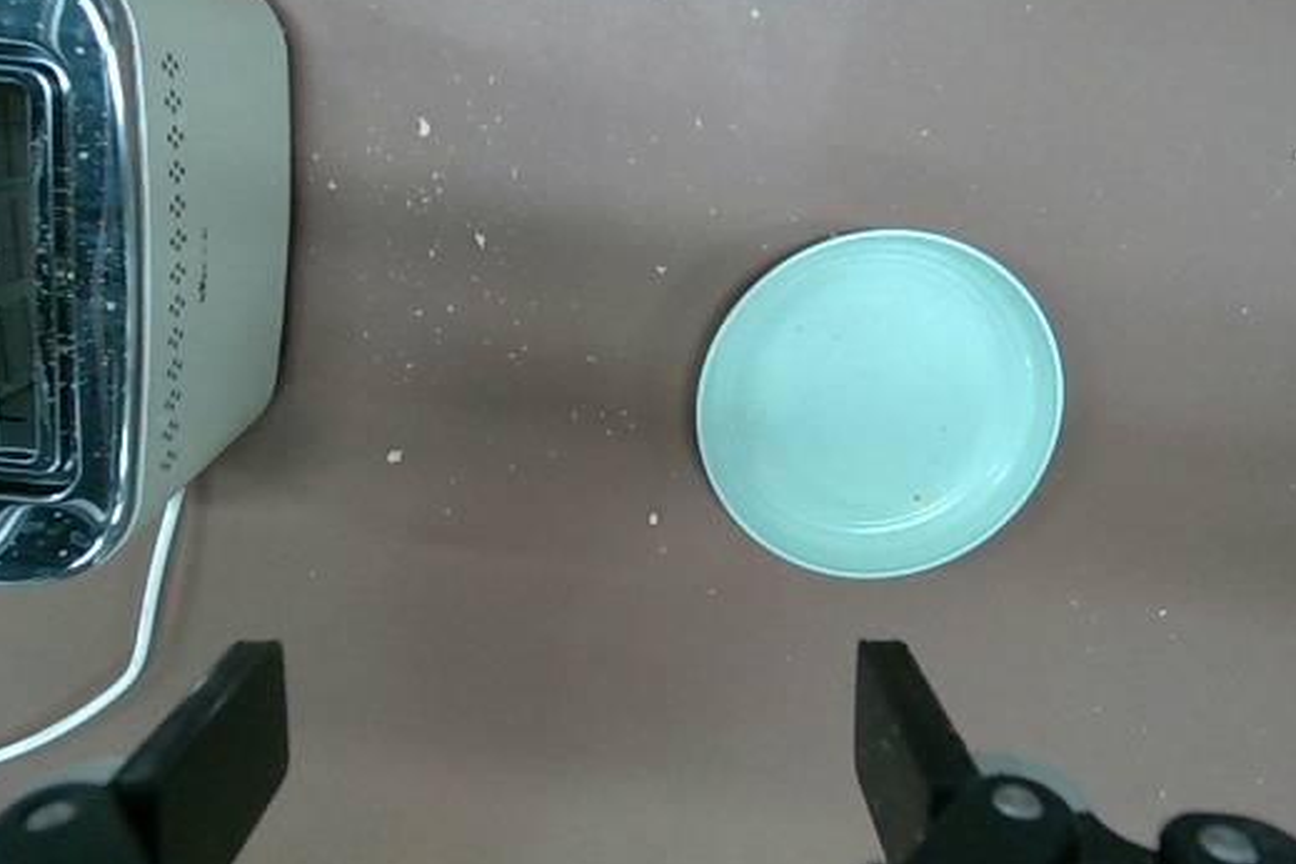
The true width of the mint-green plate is 198 mm.
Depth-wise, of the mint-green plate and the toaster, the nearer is the toaster.
